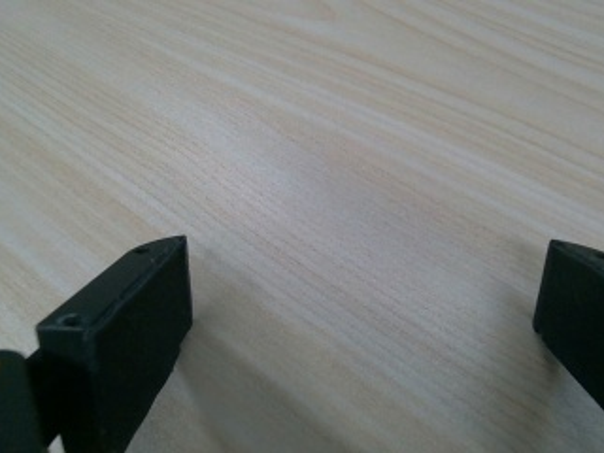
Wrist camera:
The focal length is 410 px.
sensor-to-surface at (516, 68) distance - 14.1 centimeters
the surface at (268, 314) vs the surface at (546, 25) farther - the surface at (546, 25)
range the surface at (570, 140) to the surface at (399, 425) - 10.2 centimeters
